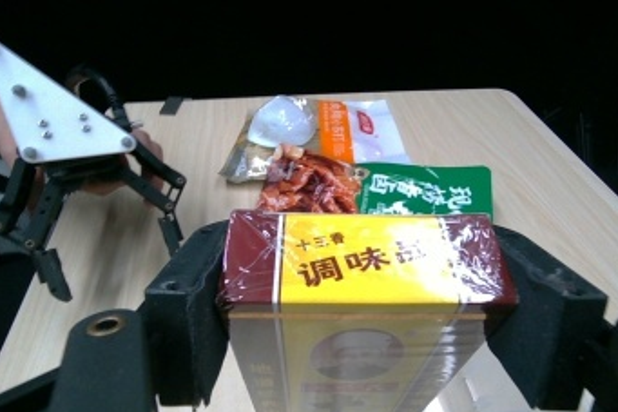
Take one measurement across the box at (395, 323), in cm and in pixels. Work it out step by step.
Actual span ≈ 5.2 cm
Opposite edges: (228, 321), (489, 325)
Span in the image = sqrt((489 - 228)^2 + (325 - 321)^2) = 261 px
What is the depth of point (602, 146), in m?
1.273
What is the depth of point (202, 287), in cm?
6.9
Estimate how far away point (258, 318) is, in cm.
7.3
